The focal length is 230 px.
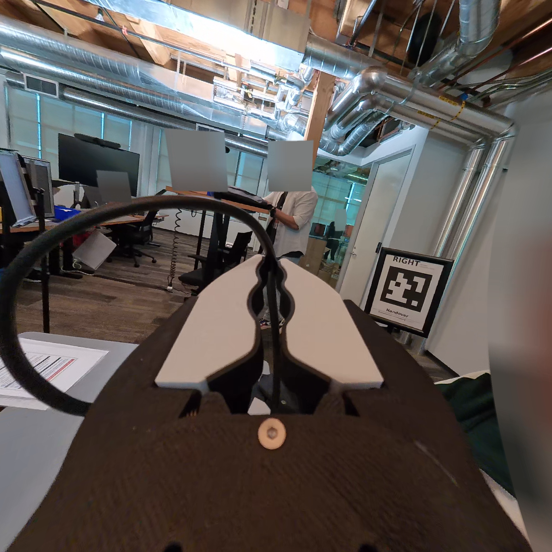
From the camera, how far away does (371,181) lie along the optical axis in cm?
380.8

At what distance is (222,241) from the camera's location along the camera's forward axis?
275.8 cm

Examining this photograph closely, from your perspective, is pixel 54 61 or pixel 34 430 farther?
pixel 54 61

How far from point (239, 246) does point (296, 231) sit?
569 millimetres

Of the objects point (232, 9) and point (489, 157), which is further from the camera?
point (489, 157)

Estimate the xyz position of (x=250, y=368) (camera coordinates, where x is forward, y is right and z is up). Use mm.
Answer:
(70, -8, -28)

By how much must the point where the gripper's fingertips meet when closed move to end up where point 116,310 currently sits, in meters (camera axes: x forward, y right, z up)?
(2.112, -1.549, -0.347)

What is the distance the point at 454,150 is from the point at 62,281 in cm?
470.9

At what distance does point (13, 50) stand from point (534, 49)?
7.342 m

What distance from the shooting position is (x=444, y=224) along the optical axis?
2.724m

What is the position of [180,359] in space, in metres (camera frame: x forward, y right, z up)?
(0.070, -0.029, -0.025)

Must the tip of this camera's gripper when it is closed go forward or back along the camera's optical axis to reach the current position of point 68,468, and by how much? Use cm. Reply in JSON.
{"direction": "back", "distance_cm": 9.6}

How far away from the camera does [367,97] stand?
2.259 meters

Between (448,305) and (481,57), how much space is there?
2390 mm

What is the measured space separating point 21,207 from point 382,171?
13.177 feet

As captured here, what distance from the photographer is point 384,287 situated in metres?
0.959

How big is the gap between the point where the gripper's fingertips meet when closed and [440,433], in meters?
0.109

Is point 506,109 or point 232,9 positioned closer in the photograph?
point 232,9

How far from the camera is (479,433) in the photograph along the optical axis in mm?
333

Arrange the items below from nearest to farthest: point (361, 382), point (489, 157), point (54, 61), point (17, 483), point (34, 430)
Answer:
point (361, 382) → point (17, 483) → point (34, 430) → point (489, 157) → point (54, 61)

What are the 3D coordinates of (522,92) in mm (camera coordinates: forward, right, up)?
(2246, 2388, 1777)

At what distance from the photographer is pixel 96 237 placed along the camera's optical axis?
2.838m

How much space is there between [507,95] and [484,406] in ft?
11.732

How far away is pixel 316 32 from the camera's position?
2.457 m

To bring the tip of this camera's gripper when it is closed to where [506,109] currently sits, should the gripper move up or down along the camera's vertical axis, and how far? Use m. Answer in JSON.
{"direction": "up", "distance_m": 1.766}

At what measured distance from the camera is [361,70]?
219.4 cm

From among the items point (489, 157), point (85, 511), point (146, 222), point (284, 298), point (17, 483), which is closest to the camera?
point (85, 511)
